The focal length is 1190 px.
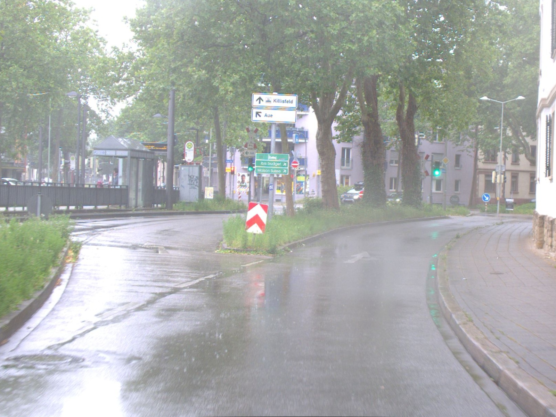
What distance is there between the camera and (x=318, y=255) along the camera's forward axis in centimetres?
3577

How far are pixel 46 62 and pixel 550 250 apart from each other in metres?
56.4

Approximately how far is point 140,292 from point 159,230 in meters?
18.9

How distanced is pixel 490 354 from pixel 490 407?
92.4 inches

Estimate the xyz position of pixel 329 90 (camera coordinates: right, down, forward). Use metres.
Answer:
(1.78, -4.02, 40.93)

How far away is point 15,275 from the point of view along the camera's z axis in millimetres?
12719

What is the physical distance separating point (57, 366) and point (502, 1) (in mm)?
51233

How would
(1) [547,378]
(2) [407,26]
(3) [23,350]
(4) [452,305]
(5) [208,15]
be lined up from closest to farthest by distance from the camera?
(1) [547,378]
(3) [23,350]
(4) [452,305]
(5) [208,15]
(2) [407,26]

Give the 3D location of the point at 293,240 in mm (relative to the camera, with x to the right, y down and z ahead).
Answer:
(412, 874, 32106)

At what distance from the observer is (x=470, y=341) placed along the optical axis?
497 inches

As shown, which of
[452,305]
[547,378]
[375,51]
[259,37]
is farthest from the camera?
[375,51]

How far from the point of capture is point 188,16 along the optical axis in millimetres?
43148

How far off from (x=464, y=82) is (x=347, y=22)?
26.4 meters

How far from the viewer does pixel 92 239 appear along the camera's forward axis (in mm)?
23922

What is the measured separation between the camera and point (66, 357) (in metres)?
10.5

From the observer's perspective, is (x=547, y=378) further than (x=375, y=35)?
No

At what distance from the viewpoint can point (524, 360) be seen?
10431 mm

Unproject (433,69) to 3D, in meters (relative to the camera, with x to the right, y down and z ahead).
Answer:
(6.91, -6.12, 52.82)

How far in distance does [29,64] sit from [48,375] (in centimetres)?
7081

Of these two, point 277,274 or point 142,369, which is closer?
point 142,369

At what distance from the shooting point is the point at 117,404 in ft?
27.0

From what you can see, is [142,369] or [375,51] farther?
[375,51]

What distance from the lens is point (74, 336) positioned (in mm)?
11993
